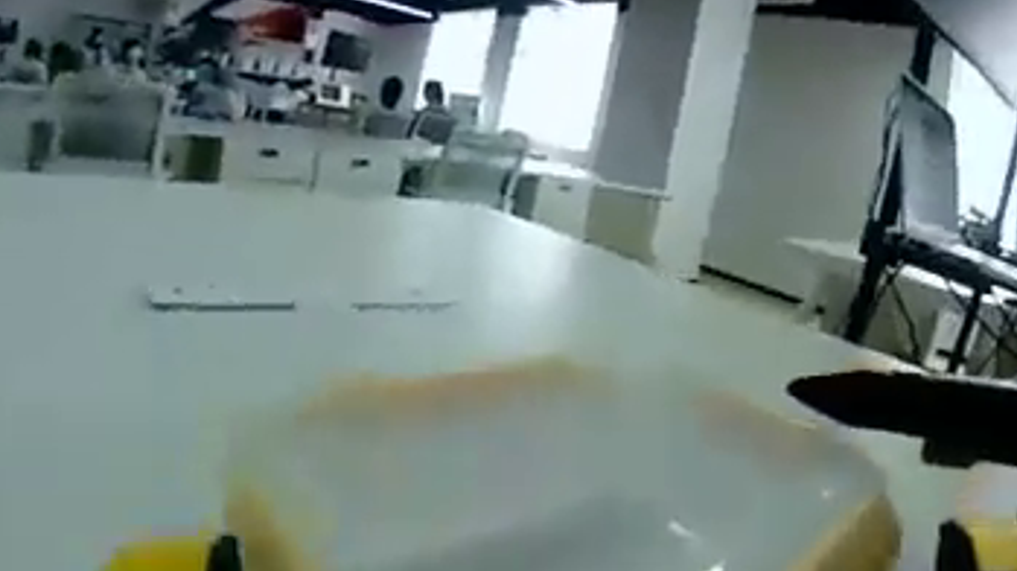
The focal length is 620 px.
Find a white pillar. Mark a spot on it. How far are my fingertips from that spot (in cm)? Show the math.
Where the fingertips would meet: at (570, 495), depth ~ 12.4 cm
White pillar: at (683, 30), depth ~ 461.7 cm
Ahead = object depth - fingertip depth = 461.7 - 12.4 = 449.3 cm
Right of the fingertips ~ 80.0 cm
Down from the fingertips ~ -186.3 cm
Straight-line distance = sqrt(ahead**2 + right**2 + down**2) = sqrt(449.3**2 + 80.0**2 + (-186.3)**2) = 492.9 cm
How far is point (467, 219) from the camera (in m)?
1.07
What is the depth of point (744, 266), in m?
5.24
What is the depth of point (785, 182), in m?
5.06
